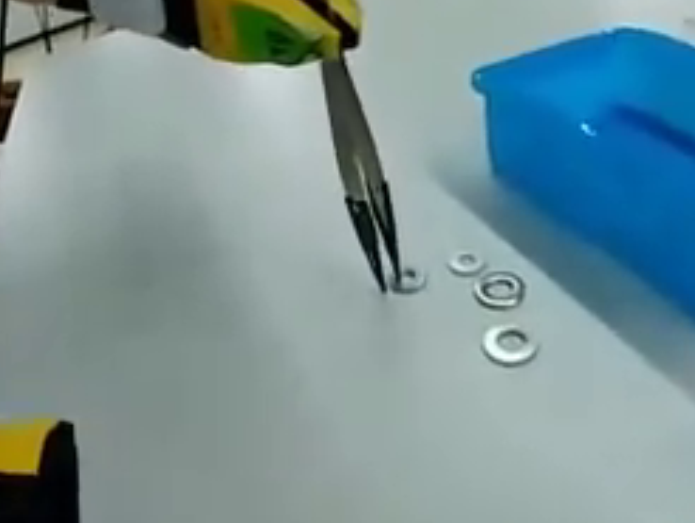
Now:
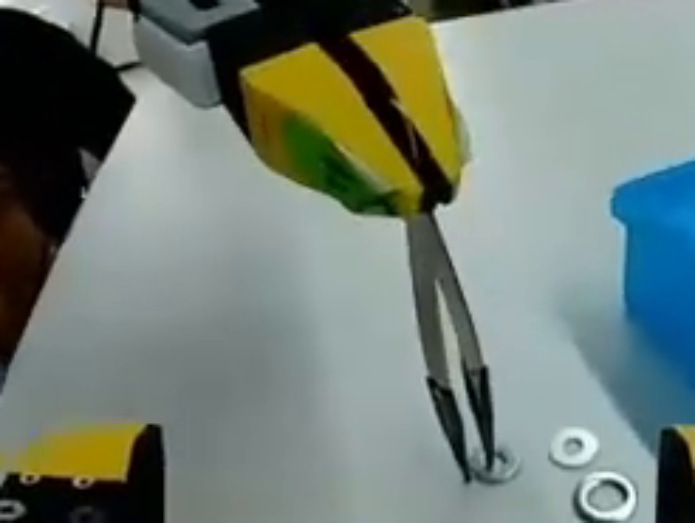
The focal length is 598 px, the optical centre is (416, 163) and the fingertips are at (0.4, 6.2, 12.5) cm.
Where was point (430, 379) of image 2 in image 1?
[348, 198]
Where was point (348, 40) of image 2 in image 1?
out of view
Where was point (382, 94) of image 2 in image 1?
out of view
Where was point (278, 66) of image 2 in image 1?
out of view
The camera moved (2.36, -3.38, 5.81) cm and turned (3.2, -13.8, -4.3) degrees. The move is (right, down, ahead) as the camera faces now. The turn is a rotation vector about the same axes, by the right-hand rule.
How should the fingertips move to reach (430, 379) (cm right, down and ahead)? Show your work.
Same point in image 1: (348, 198)
Lens distortion: too large to triangulate
Depth by eye ≈ 15.0 cm
Right of the camera ≈ 0.4 cm
Down from the camera ≈ 5.7 cm
Offset = (right, down, depth) - fingertips = (0.4, 5.7, 15.0) - (0.4, 6.2, 12.5) = (0.0, -0.5, 2.5) cm
Is that point where the fingertips would close? no
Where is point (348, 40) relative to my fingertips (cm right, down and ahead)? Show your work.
Same point in image 1: out of view, so can't triangulate
Depth by eye ≈ 14.2 cm
Right of the camera = (x - centre x) × depth / focal length = (348 - 416) × 14.2 / 598 = -1.6 cm
Down from the camera = (y - centre y) × depth / focal length = (40 - 163) × 14.2 / 598 = -2.9 cm
Offset = (right, down, depth) - fingertips = (-1.6, -2.9, 14.2) - (0.4, 6.2, 12.5) = (-2.0, -9.1, 1.7) cm
Is that point where the fingertips would close? no
